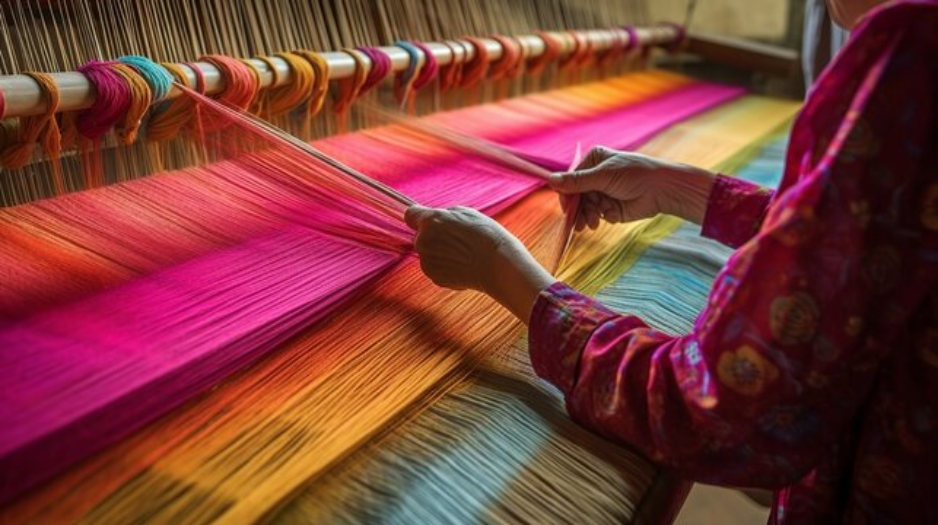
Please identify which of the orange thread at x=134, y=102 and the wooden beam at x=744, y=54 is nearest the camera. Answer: the orange thread
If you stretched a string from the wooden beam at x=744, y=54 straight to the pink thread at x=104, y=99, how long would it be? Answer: approx. 1.9 metres
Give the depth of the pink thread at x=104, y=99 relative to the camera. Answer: approx. 1.5 metres
